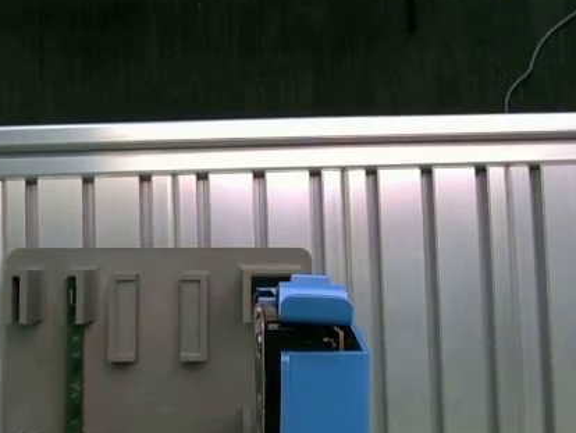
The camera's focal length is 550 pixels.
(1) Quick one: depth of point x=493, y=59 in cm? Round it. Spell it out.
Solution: One hundred twenty-nine centimetres.
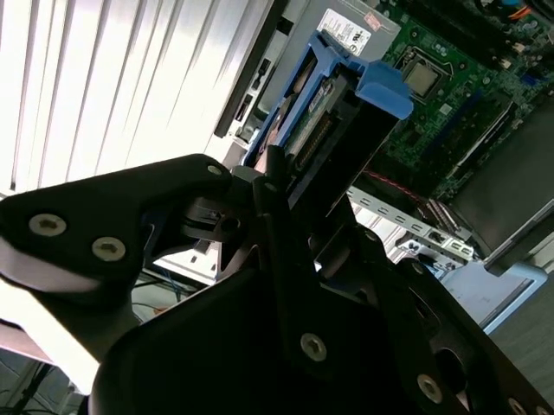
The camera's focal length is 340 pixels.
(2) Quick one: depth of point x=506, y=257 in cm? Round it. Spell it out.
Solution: Thirty-eight centimetres.
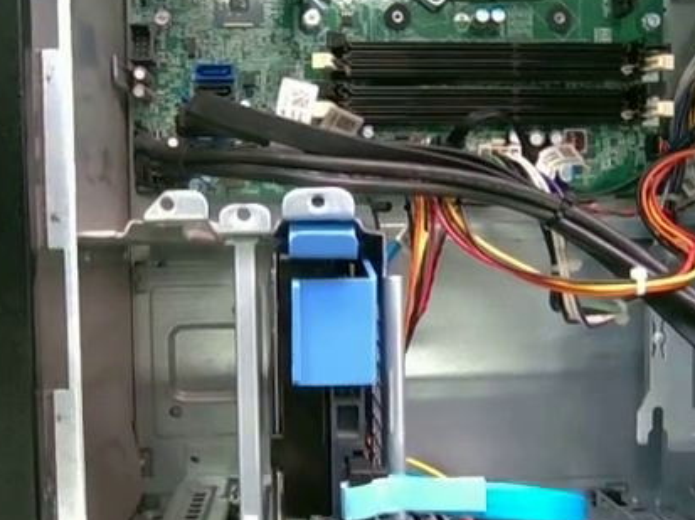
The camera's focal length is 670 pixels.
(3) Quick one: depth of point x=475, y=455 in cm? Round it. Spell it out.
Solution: Thirty-three centimetres.
